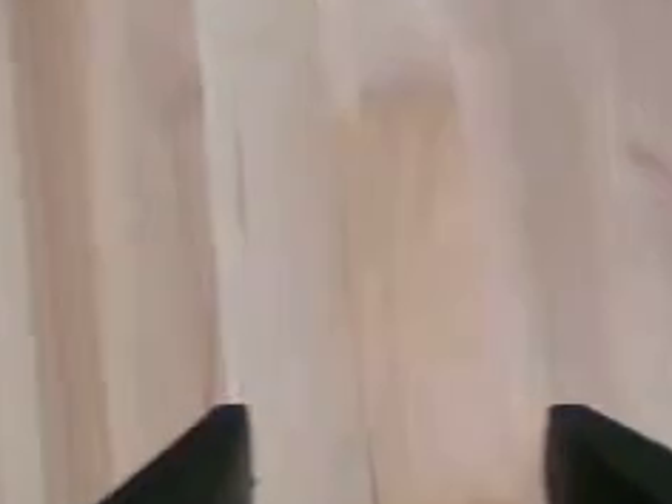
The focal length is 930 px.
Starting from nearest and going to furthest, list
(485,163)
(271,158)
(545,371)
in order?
(545,371) → (485,163) → (271,158)

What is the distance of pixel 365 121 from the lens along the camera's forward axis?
1.062ft

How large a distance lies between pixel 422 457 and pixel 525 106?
11.9 centimetres

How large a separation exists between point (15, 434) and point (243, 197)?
118 mm

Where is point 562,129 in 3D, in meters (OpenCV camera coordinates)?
(0.074, -0.040, 0.305)

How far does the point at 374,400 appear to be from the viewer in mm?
299

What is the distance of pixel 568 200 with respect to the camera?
0.298 metres

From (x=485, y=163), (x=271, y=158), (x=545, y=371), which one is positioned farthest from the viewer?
(x=271, y=158)

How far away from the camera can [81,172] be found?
1.145 feet

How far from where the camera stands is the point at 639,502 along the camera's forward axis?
82 mm

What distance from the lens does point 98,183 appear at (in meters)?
0.346

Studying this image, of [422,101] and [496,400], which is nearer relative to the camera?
[496,400]

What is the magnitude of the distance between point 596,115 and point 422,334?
0.297 ft

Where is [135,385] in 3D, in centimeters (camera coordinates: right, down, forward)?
(-7.0, 4.7, 32.2)

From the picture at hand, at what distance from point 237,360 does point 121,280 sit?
0.055 metres

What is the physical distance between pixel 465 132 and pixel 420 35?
4.0 cm

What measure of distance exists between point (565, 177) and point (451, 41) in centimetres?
6.3

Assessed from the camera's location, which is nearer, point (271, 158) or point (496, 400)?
point (496, 400)

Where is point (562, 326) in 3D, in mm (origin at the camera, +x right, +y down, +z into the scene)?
(71, 23, 289)

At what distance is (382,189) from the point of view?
1.036 ft

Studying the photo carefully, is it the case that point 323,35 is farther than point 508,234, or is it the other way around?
point 323,35

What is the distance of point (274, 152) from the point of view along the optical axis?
33.0cm

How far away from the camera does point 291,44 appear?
0.339 m
